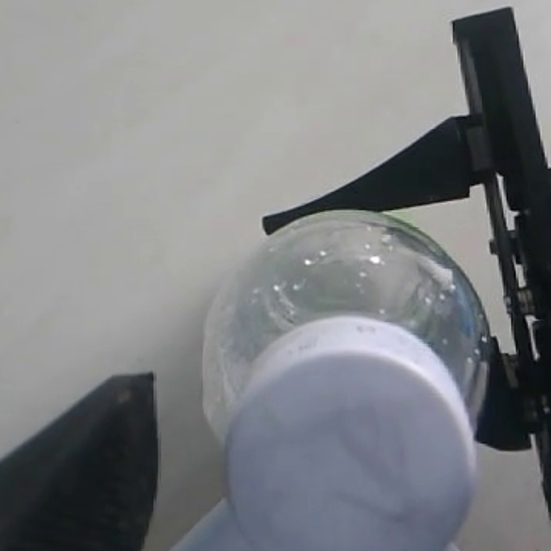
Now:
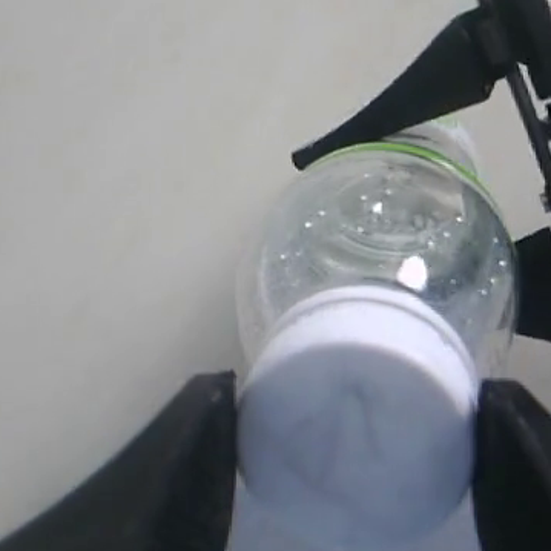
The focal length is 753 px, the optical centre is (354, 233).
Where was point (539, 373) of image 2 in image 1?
hidden
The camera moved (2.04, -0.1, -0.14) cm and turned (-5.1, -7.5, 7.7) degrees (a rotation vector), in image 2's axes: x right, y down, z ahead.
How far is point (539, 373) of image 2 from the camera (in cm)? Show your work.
Match in image 1: hidden, so can't triangulate
Depth by eye ≈ 33.1 cm
